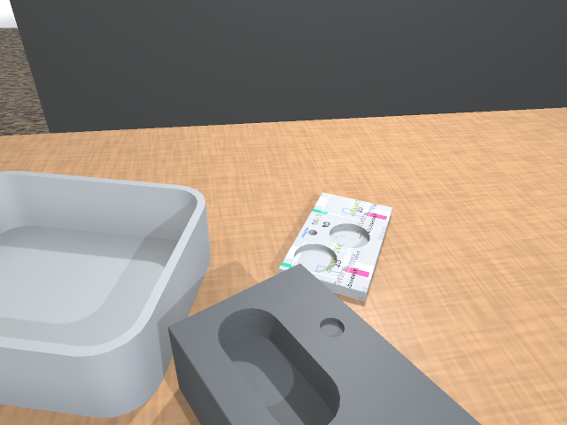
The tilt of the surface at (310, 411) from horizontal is 0°.
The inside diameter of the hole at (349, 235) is 1.5 inches.
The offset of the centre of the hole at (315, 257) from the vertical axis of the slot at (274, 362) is 5.9 inches.
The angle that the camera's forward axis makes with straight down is 55°.
